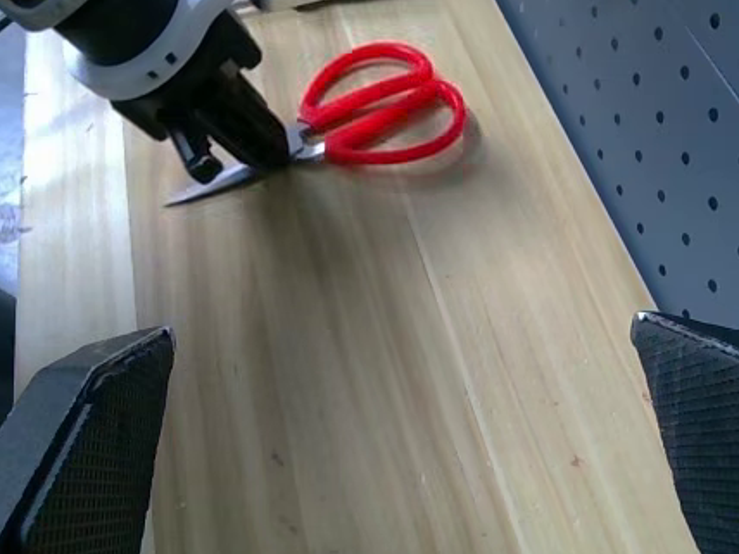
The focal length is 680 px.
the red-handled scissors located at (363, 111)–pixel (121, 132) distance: 5.2 in
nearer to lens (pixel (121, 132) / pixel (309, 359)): Pixel (309, 359)
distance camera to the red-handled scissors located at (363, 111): 14.9 in
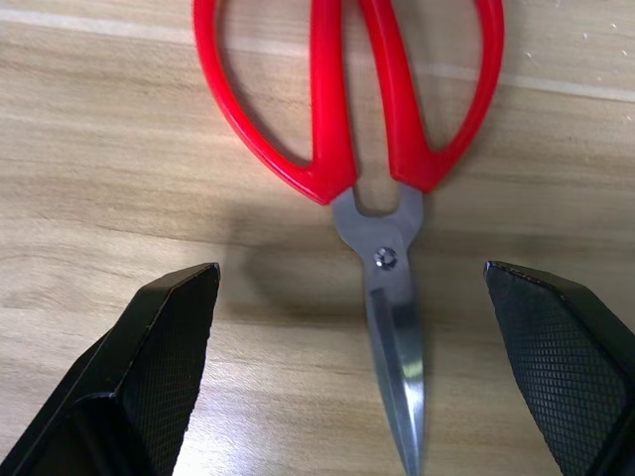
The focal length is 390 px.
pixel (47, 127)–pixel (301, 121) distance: 2.9 in
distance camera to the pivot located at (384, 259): 4.5 in
